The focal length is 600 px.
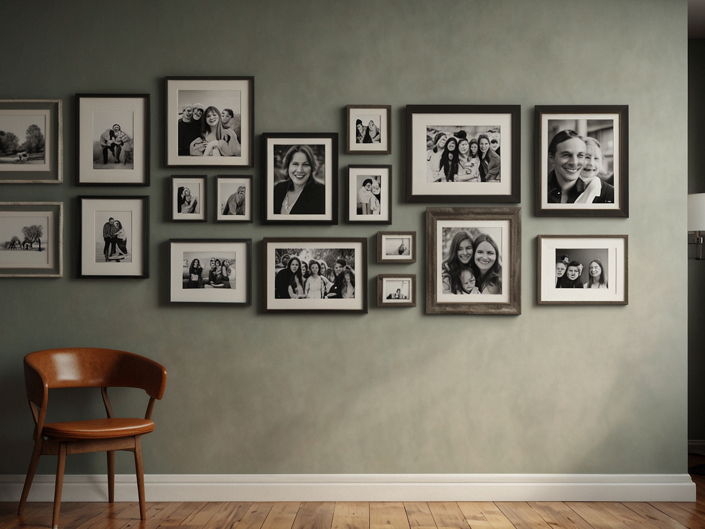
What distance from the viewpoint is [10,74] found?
138 inches

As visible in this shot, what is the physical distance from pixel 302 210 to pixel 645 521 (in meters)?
2.41

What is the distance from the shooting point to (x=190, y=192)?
11.3 ft

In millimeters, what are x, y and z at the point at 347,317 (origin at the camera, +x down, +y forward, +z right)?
(302, 3447, -25)

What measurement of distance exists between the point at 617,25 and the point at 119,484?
3836 mm

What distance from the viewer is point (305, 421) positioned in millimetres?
3418

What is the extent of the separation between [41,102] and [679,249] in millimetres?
3753

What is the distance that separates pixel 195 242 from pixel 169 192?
1.07 feet

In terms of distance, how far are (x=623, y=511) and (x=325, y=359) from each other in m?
1.78

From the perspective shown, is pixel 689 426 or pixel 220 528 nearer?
pixel 220 528

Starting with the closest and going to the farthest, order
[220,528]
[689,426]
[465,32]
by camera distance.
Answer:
[220,528] < [465,32] < [689,426]

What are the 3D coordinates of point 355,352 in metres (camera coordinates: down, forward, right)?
(0.50, 3.44, 0.02)

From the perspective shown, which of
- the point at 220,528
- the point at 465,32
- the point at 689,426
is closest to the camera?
the point at 220,528

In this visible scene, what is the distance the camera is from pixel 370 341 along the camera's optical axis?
3438 mm

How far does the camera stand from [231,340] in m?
3.45

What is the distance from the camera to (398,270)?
3443mm

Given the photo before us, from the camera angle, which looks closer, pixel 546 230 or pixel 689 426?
pixel 546 230

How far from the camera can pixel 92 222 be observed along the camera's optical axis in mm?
3464

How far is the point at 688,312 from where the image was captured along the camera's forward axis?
13.8 ft

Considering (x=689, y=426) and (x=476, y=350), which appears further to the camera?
(x=689, y=426)

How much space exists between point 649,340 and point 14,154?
3.79 meters

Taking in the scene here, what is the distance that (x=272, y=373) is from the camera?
3.44m

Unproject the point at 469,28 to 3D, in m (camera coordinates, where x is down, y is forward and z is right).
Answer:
(-1.36, 3.45, 0.68)
